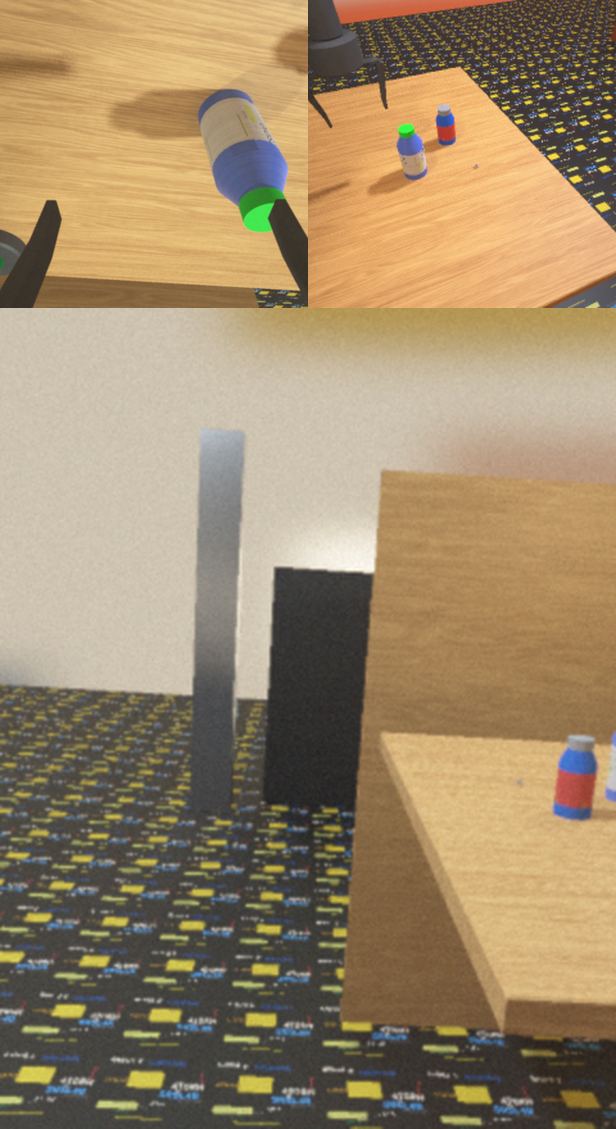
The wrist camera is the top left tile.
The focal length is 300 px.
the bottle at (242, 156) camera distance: 21 cm
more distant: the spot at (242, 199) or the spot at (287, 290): the spot at (287, 290)
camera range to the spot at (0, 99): 26 cm
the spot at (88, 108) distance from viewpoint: 27 cm
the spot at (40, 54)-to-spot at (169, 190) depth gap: 11 cm
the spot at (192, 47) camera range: 24 cm
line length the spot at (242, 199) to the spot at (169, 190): 16 cm
